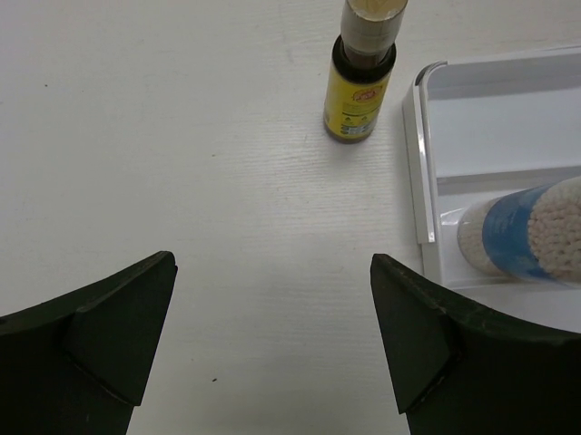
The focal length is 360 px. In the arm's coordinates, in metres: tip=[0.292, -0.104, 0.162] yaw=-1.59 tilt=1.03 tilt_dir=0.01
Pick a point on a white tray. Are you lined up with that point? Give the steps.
White tray: pixel (493, 122)
Going straight down, the gripper lands at: (287, 266)
Gap right in the picture ≈ 0.167 m
Gap up in the picture ≈ 0.114 m
Picture right, in the arm's axes = (cos(yaw), sin(yaw)) = (cos(-1.59), sin(-1.59)) = (-0.019, -1.000)
Picture up, in the arm's axes = (-sin(yaw), cos(yaw)) = (1.000, -0.019)
Move = gap right × picture right + gap up × picture up = 0.167 × (-0.019, -1.000) + 0.114 × (1.000, -0.019) = (0.111, -0.169) m
Target = tip + move = (0.292, -0.104) + (0.111, -0.169) = (0.403, -0.273) m
Distance to move = √(0.111² + (-0.169)²) = 0.202 m
Lined up (within 0.02 m)? 0.202 ≥ 0.02, so no
